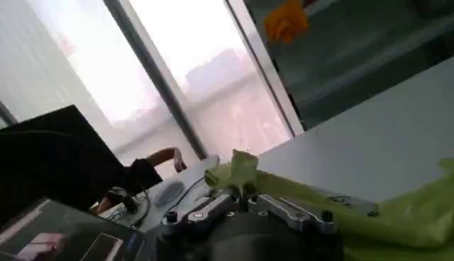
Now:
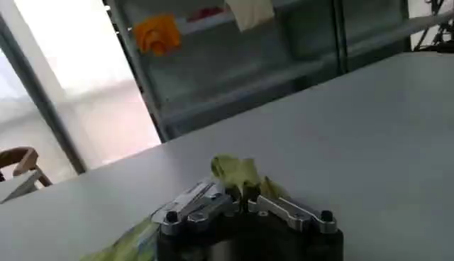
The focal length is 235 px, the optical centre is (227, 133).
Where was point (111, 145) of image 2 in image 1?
[232, 140]
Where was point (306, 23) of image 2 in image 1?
out of view
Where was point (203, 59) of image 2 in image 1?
[317, 42]
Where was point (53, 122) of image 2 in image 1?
[185, 126]
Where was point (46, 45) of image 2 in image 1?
[175, 61]
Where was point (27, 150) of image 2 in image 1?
[174, 150]
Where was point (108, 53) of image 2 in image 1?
[223, 57]
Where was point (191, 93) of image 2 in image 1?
[308, 78]
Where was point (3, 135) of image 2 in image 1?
[152, 141]
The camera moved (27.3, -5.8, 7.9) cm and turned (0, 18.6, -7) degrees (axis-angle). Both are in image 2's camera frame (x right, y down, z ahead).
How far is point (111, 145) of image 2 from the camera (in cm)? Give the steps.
Match in image 1: (232, 140)
Lens distortion: small
With the camera's turn undone = (232, 140) rotated by (0, -18.6, 7) degrees = (153, 136)
Shift in x = 153 - 111 = 42 px
Pixels from centre = 153 - 227 = -74 px
Depth = (focal length · move right - pixels from centre · move ahead) / shift = (235 · 27.3 - (-74) · 7.9) / 42 = (6415.5 - (-584.6)) / 42 = 7000.1 / 42 = 166.7 cm
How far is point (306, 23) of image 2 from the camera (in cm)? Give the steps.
Match in image 1: out of view, so can't triangulate
Estimated depth ≈ 149.9 cm
